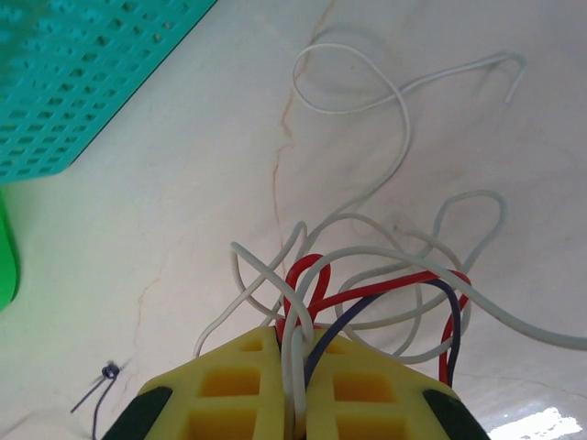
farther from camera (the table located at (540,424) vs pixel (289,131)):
pixel (289,131)
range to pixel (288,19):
171 mm
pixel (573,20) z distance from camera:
122 mm
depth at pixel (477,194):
136 mm
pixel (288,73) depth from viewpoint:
172 mm
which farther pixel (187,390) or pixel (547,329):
pixel (547,329)
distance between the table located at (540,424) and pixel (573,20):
142 mm
